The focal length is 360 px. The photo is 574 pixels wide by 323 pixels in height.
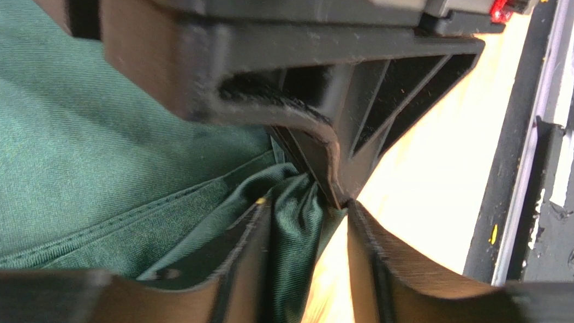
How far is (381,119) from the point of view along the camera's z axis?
0.108 meters

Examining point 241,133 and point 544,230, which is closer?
point 241,133

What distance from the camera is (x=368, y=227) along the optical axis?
0.356 feet

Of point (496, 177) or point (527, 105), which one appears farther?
point (527, 105)

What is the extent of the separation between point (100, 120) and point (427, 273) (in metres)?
0.133

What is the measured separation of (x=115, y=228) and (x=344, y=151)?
9.3 cm

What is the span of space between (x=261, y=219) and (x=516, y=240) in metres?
0.171

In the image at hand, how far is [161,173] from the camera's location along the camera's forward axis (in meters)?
0.148

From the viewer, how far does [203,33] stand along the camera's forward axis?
0.126 feet

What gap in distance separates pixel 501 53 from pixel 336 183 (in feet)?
0.601

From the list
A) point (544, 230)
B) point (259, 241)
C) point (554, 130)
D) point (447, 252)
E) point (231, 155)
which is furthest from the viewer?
point (554, 130)

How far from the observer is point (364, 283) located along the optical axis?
9.7 centimetres

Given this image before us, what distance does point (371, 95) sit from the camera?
10.2 centimetres

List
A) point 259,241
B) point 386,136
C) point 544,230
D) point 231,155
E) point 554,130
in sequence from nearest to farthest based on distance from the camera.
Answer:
point 259,241, point 386,136, point 231,155, point 544,230, point 554,130

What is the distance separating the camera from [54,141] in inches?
5.54

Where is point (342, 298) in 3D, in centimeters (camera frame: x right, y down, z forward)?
(2.6, 6.3, 16.1)

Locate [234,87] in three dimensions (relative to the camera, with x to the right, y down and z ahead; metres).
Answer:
(-0.007, -0.010, 0.048)

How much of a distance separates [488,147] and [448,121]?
3.1 cm

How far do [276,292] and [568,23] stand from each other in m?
0.297

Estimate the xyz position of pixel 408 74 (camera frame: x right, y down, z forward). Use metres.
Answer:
(0.035, -0.025, 0.099)

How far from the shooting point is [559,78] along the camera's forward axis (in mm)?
240

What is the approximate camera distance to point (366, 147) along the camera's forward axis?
12.3cm

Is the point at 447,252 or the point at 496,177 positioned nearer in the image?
the point at 447,252
